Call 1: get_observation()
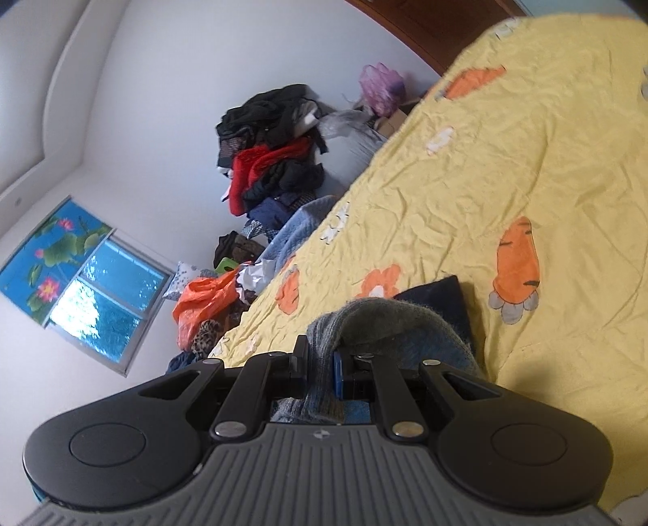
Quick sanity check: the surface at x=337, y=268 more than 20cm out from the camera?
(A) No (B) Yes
(B)
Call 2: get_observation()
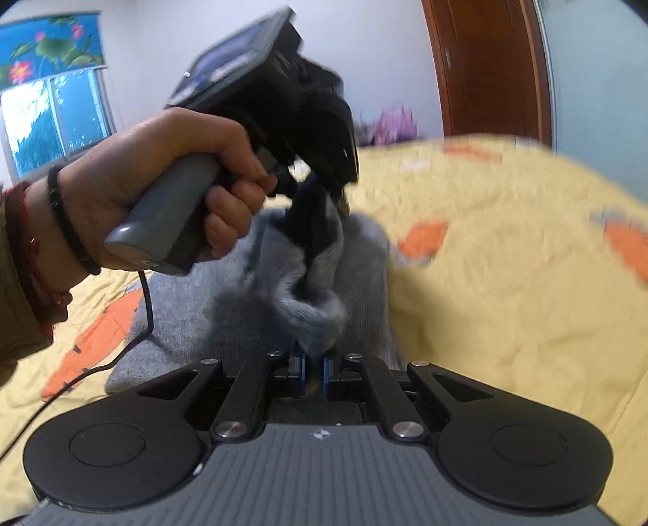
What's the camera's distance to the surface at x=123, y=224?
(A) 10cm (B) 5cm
(A)
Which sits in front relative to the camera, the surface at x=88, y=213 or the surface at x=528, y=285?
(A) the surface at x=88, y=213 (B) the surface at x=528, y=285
(A)
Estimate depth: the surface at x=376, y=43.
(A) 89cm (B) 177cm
(B)
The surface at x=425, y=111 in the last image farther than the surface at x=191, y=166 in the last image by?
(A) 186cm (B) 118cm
(A)
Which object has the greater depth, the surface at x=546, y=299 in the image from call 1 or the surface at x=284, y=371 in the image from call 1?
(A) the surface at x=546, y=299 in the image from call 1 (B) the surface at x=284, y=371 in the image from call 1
(A)
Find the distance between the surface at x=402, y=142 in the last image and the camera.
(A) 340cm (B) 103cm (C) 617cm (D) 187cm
(D)
